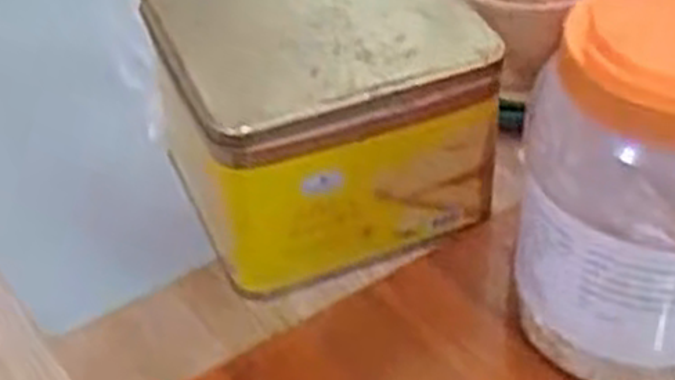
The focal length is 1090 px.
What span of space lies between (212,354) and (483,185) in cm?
19.4

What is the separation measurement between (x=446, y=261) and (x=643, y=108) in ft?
0.706

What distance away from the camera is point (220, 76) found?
24.10 inches

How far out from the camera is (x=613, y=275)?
53.2 cm

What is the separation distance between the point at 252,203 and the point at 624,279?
22.5 cm

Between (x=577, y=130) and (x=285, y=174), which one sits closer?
(x=577, y=130)

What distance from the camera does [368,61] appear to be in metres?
0.618

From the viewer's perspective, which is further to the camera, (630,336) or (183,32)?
(183,32)

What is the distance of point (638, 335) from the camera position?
548 mm

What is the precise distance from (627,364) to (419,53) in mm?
203

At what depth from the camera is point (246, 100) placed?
1.947ft

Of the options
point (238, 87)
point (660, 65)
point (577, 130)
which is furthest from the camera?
point (238, 87)

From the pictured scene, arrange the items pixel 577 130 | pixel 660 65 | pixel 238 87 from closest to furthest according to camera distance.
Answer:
pixel 660 65, pixel 577 130, pixel 238 87

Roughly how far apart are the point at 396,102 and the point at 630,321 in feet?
0.561

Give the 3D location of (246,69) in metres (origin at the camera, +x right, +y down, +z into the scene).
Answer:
(-0.051, -0.068, 0.617)

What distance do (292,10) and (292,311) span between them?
0.181 metres

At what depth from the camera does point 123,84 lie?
84.8 cm

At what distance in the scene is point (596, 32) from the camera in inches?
20.11

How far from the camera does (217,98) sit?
1.947 feet

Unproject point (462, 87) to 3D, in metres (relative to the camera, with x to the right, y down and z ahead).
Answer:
(0.070, -0.057, 0.610)

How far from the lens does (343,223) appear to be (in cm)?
64.4

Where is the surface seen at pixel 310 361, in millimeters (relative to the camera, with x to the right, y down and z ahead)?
(-15, 97, 621)

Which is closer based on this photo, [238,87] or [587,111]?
[587,111]
